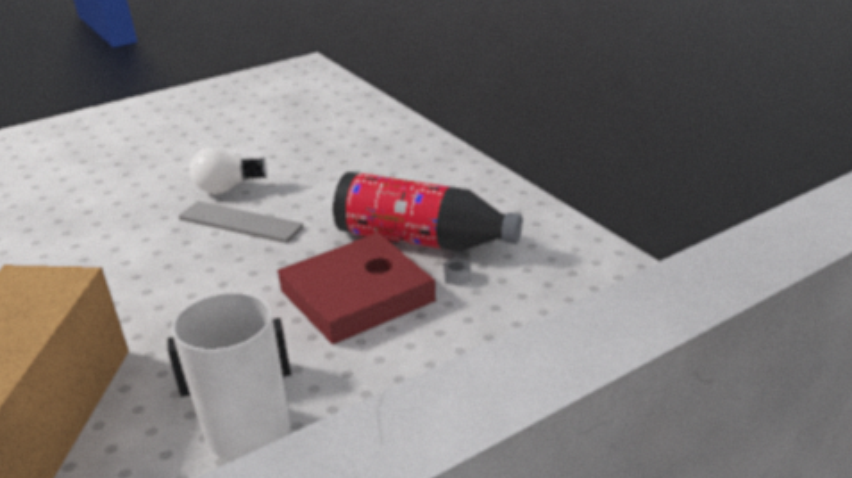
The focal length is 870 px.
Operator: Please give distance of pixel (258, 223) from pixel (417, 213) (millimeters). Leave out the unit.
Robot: 183
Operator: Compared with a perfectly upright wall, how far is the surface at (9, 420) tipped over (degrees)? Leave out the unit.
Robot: 0
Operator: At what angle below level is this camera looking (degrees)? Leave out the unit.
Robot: 32
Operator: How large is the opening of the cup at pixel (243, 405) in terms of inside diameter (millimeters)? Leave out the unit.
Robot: 65
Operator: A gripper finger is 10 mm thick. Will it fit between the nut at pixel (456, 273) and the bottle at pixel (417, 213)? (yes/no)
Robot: Yes
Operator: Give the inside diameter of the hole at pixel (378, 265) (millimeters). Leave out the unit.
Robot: 27
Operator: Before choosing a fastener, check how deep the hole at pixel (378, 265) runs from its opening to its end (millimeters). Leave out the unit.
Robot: 12
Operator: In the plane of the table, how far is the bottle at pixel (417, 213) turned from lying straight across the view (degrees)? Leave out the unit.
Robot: 21
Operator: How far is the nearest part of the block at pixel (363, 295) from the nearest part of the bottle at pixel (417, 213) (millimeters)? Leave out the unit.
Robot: 6
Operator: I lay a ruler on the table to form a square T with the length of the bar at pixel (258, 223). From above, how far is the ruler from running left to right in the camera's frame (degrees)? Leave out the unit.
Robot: 64
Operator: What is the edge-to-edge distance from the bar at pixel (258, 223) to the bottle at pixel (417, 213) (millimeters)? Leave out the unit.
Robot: 45
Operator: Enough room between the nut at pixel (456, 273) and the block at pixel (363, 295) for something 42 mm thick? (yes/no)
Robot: No
